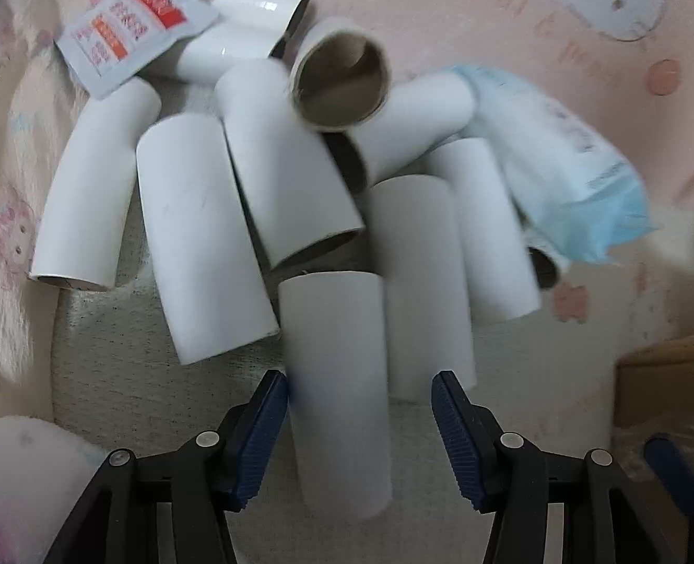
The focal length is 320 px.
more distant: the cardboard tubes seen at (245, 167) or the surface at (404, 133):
surface at (404, 133)
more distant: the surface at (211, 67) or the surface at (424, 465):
surface at (424, 465)
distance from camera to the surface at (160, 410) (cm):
12.4
